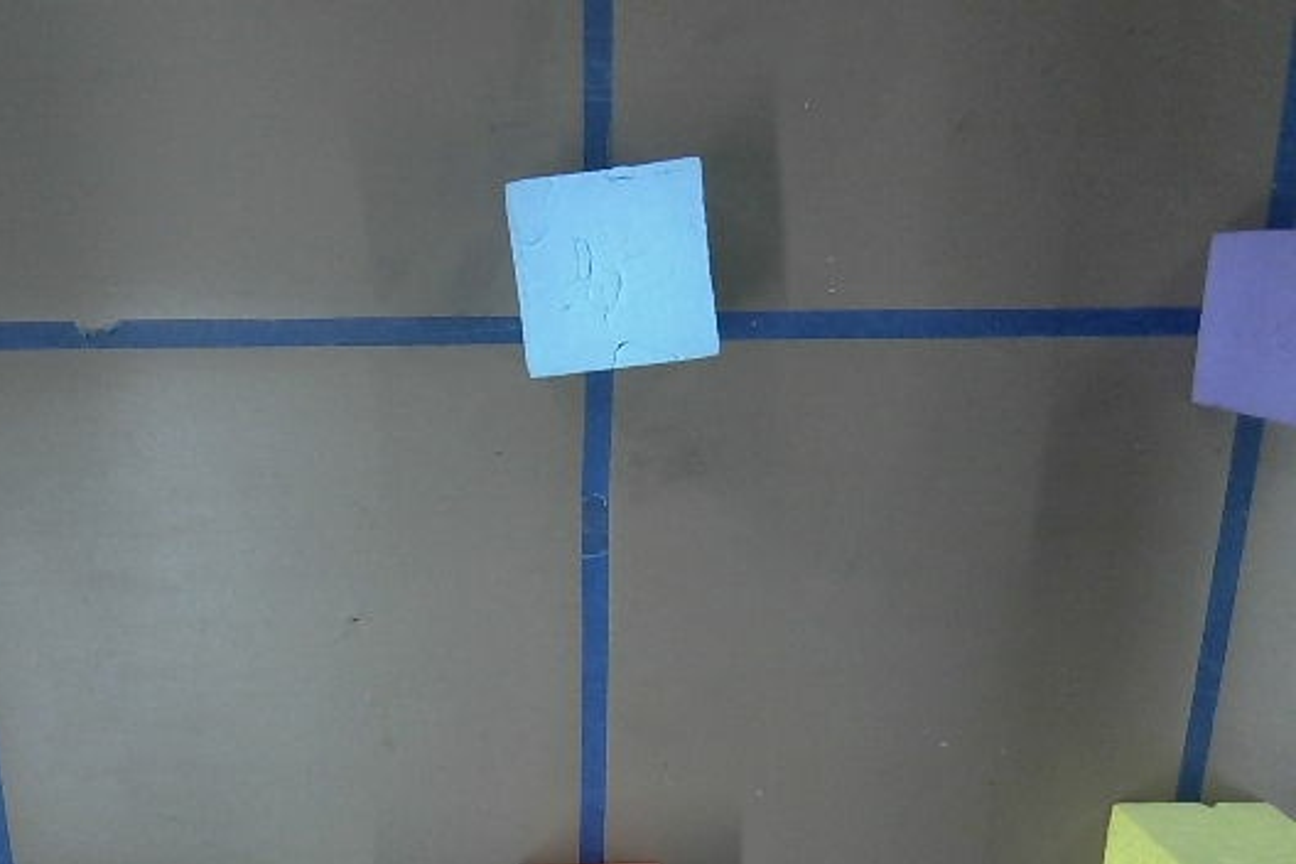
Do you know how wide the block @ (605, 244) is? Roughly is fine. About 6 cm.
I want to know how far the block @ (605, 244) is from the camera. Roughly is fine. About 35 cm.
